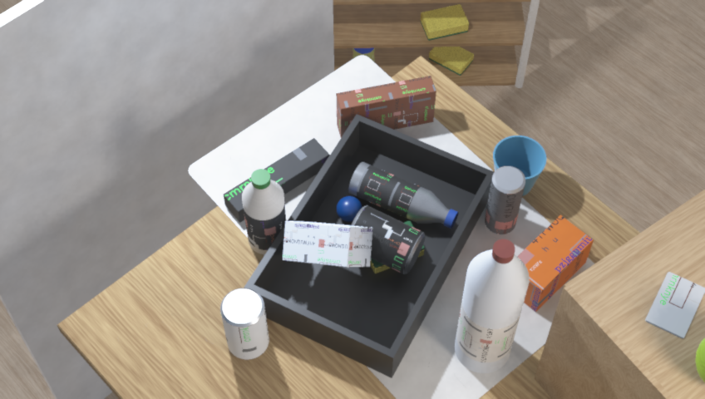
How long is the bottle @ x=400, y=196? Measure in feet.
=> ~0.6 feet.
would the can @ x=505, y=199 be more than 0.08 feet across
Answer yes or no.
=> Yes.
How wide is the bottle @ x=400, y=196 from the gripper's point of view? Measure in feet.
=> ~0.2 feet.
